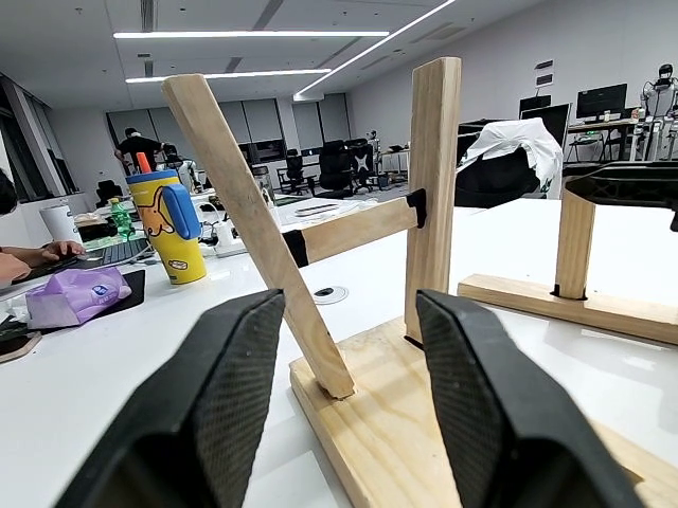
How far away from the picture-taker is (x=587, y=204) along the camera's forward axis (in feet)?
0.89

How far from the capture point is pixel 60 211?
107.9 centimetres

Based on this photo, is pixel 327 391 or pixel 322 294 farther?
pixel 322 294

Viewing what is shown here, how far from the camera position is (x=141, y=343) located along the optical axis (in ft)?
1.37

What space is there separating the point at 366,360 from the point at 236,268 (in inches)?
18.77

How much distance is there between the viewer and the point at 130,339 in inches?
17.02

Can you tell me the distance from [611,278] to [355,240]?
0.34 metres

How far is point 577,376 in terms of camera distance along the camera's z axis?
0.805ft

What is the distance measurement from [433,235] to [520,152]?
1709 millimetres

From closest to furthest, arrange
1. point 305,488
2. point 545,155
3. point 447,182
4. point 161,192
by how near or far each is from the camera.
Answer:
point 305,488
point 447,182
point 161,192
point 545,155

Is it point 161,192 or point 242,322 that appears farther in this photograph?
point 161,192

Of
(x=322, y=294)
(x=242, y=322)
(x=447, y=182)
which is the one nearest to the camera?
(x=242, y=322)

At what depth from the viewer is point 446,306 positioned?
8.0 centimetres

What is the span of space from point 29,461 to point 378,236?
1.092ft

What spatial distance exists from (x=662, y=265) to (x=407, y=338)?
348 mm

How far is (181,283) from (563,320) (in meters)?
0.61

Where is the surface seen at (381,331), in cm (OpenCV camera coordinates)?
(3.3, 5.2, 29.8)

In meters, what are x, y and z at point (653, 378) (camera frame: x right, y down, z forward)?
(0.222, 0.074, 0.230)

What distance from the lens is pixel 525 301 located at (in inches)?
13.03

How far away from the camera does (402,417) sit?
20.2 cm

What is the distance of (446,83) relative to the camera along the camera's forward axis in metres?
0.22

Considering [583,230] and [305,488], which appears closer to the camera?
[305,488]

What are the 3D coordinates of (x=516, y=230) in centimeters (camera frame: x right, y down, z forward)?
(31.6, -8.6, 59.6)
